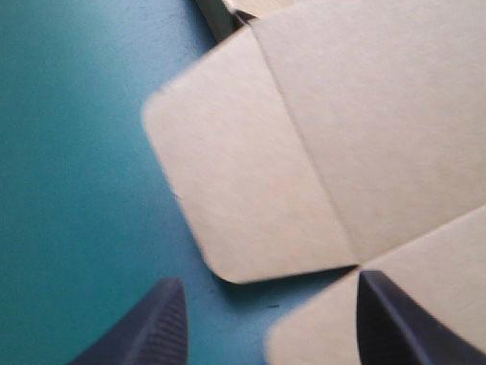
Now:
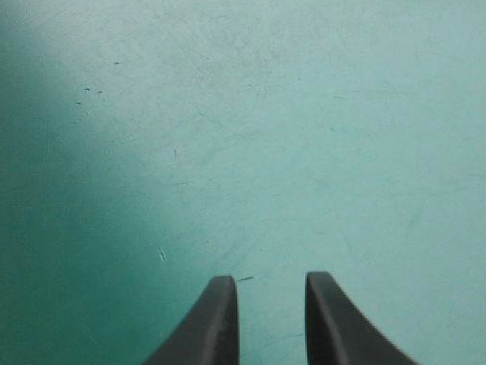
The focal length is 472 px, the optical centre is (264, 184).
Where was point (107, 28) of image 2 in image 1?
[184, 62]
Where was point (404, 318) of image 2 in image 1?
hidden
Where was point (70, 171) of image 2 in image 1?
[145, 190]
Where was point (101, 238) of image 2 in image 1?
[167, 252]
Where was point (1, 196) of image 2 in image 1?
[90, 202]
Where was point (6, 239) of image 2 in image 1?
[93, 239]
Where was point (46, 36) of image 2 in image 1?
[131, 60]
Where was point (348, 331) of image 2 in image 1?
on the gripper
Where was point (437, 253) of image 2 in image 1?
hidden
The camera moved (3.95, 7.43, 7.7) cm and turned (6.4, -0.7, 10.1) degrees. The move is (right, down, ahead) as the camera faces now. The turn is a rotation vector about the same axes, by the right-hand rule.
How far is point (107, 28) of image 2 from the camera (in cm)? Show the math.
In image 1: (184, 62)
Lens distortion: small
Corrected for the turn = (184, 62) rotated by (-6.4, 0.7, -10.1) degrees = (176, 132)
Parallax in y = 132 - 28 = 104 px
Pixels from centre = 132 - 184 = -52 px
Depth = (focal length * move down - pixels from centre * move ahead) / parallax = (472 * 7.43 - (-52) * 7.7) / 104 = (3506.96 - (-400.4)) / 104 = 3907.36 / 104 = 37.6 cm
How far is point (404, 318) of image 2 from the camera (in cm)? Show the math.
In image 1: hidden, so can't triangulate
Depth by eye: about 24.6 cm
